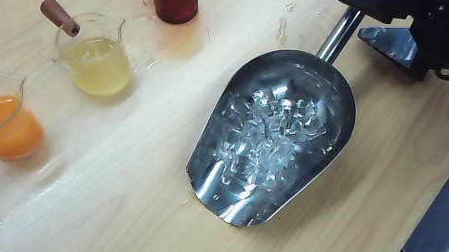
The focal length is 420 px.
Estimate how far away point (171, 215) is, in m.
0.376
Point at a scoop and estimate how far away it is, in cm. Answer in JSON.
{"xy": [296, 74], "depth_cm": 39.3}
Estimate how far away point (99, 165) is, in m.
0.395
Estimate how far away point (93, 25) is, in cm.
46.7
